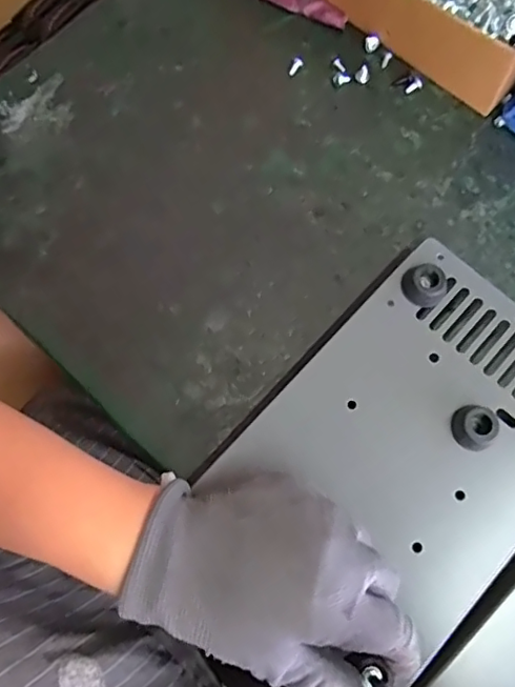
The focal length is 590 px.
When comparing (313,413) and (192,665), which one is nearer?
(313,413)

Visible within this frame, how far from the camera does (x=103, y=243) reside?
1.290 feet

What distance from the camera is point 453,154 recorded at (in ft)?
1.33

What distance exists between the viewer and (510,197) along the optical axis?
393 mm

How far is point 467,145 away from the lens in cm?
40.7

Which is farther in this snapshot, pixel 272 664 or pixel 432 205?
pixel 432 205

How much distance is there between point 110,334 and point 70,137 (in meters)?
0.15

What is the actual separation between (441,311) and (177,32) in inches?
11.39

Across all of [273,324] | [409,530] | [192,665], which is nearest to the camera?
[409,530]

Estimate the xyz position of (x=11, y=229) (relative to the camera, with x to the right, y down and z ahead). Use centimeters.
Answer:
(-16.5, -7.6, 39.4)

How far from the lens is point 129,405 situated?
13.74 inches

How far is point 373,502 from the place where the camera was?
0.32m

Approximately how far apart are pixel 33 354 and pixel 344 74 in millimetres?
359

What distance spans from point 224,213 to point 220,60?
12.8 cm

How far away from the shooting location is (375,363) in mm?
342

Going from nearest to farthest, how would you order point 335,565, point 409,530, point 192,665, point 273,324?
point 335,565 < point 409,530 < point 273,324 < point 192,665

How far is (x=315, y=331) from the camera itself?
14.37 inches

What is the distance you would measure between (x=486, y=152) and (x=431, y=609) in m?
0.29

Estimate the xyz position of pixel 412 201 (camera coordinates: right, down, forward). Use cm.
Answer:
(10.3, -9.4, 39.3)

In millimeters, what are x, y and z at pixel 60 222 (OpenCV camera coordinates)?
(-133, -82, 398)

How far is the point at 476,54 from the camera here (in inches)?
15.05

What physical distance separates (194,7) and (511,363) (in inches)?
13.69

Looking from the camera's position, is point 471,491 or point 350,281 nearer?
point 471,491
